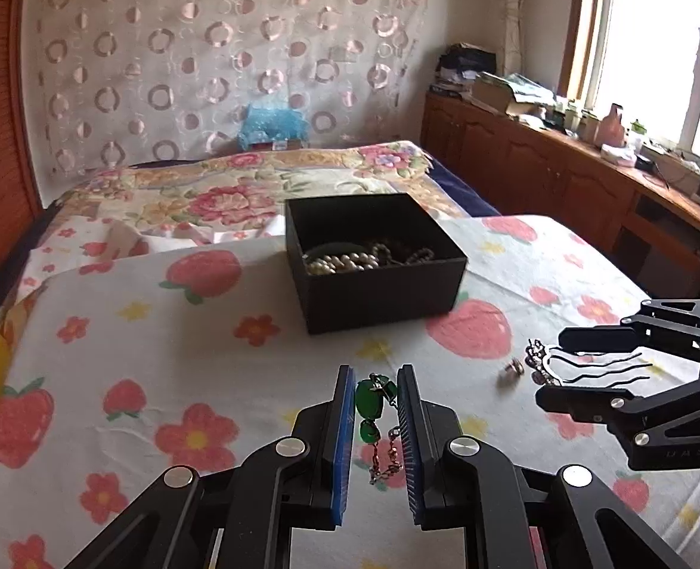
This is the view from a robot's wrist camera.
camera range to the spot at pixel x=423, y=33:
1.86 m.
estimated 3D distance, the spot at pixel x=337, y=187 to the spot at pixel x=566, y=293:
0.97 m.
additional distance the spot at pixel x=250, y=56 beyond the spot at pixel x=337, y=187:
0.48 m.
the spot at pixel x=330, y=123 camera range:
2.06 m.
